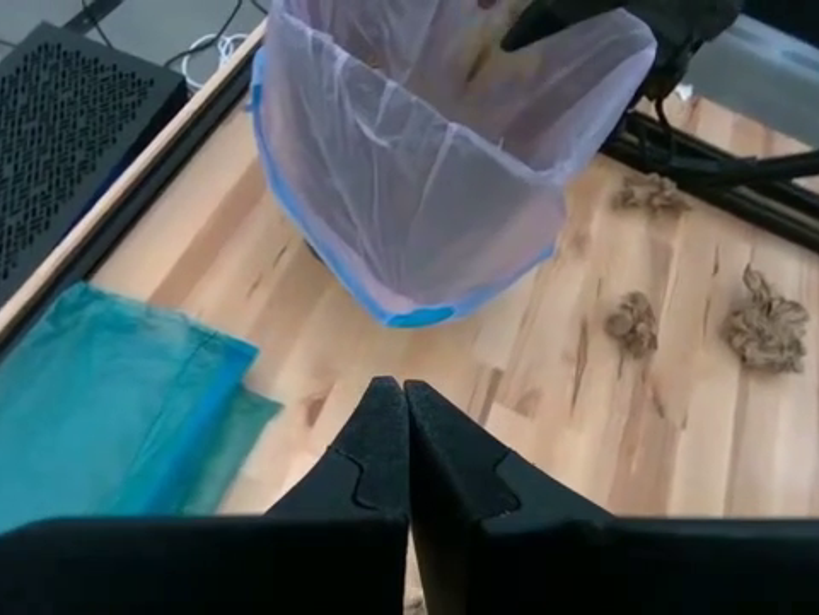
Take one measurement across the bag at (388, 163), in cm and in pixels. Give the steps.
Actual size ≈ 21.3 cm
Edges: (263, 163), (587, 163)
Apparent size = 587 - 263 = 324 px
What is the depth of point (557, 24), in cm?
32.2
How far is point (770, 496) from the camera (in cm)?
49.9
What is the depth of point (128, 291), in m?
0.480
